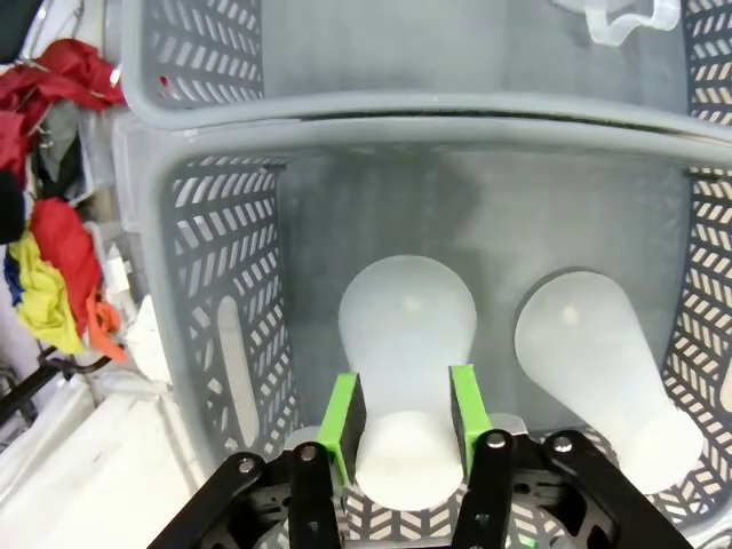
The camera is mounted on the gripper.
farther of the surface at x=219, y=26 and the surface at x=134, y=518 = the surface at x=134, y=518
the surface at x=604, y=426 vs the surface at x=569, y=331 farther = the surface at x=569, y=331
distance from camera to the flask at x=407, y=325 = 19.7 cm
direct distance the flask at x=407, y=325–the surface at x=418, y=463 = 8.2 cm
